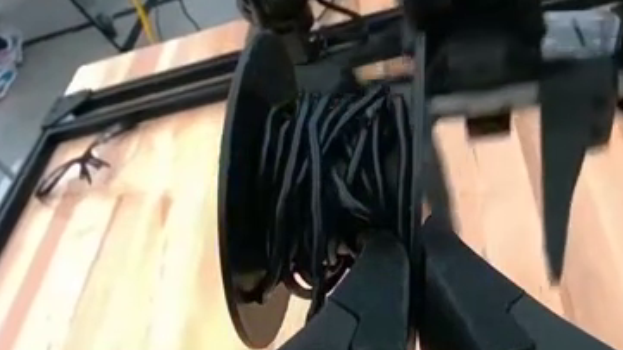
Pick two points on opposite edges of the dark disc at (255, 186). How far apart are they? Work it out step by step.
Physical size ~ 7.1 cm
Endpoints: (249, 345), (262, 33)
Size in pixels = sqrt((262 - 249)**2 + (345 - 33)**2) = 312 px
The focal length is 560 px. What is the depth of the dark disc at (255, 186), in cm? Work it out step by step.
Depth = focal length * physical size / size in pixels = 560 * 7.1 / 312 = 12.7 cm
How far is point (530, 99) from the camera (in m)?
0.244
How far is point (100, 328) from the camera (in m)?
0.512
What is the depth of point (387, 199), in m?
0.115
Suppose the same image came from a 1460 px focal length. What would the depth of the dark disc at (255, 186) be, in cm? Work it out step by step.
Depth = focal length * physical size / size in pixels = 1460 * 7.1 / 312 = 33.2 cm
